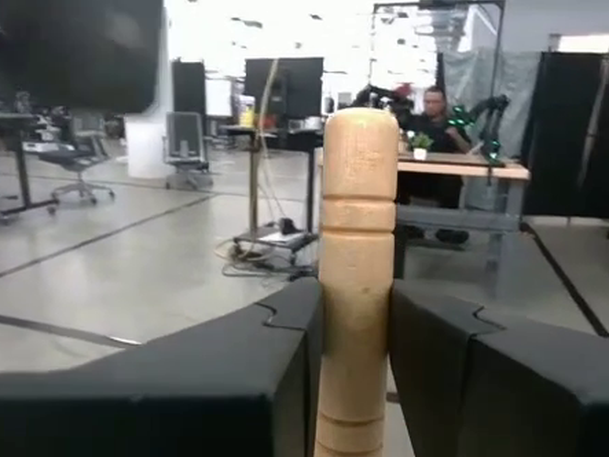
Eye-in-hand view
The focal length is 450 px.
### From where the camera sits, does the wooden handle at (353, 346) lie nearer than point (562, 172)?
yes

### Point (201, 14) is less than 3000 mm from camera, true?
no

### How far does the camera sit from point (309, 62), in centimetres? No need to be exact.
around 330 cm

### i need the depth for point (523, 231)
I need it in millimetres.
around 4191 mm

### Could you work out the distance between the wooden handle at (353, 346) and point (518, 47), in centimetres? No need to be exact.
around 507 cm

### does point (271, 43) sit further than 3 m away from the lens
yes

